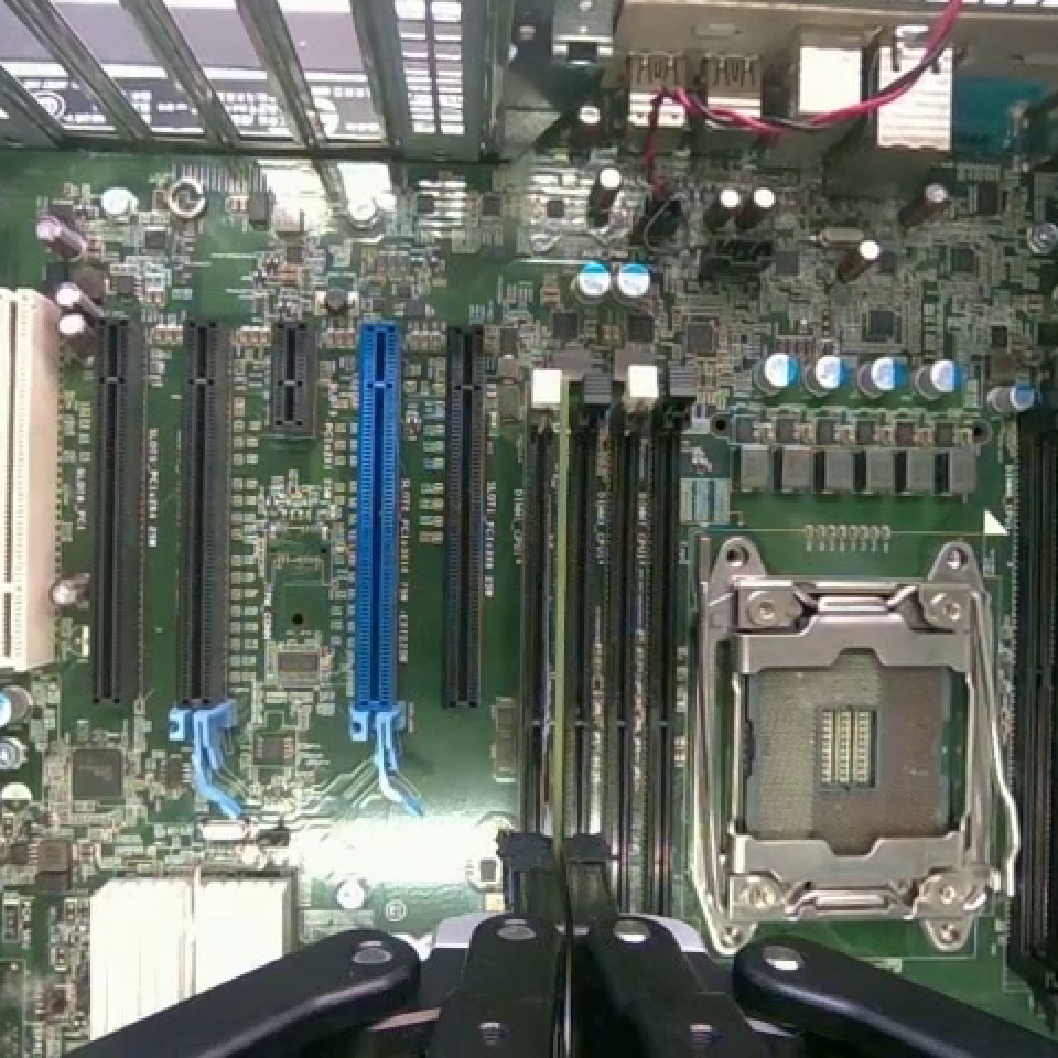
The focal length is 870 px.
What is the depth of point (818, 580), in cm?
21.4
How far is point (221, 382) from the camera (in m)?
0.206
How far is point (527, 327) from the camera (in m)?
0.213
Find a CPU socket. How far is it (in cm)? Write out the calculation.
Position in the image: (849, 776)
Opposite edges: (854, 580), (854, 918)
Apparent size = 918 − 580 = 338 px
True size ≈ 8.3 cm
Depth = focal length × true size / apparent size = 870 × 8.3 / 338 = 21.4 cm
